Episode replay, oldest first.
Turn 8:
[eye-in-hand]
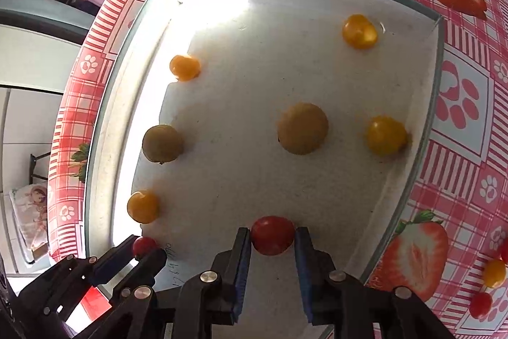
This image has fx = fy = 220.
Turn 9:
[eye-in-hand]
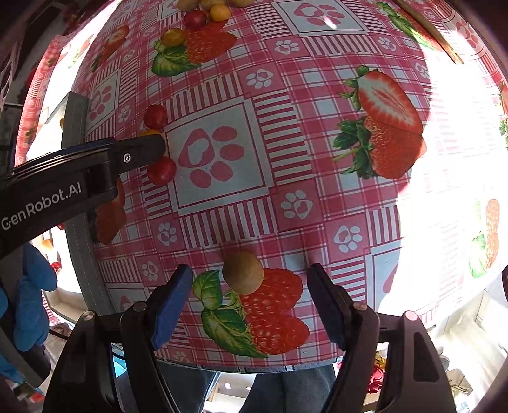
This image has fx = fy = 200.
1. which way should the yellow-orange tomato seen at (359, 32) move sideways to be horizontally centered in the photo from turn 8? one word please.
left
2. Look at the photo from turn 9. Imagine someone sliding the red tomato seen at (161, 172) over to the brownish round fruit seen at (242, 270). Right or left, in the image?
right
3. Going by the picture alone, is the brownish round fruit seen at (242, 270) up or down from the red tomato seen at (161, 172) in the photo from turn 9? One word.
down
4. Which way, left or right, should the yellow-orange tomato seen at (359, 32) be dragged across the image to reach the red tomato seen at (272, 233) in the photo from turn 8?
left
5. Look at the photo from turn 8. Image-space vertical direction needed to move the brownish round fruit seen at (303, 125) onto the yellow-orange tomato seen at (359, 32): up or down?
up
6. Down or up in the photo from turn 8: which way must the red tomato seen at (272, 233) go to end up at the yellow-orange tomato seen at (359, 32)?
up
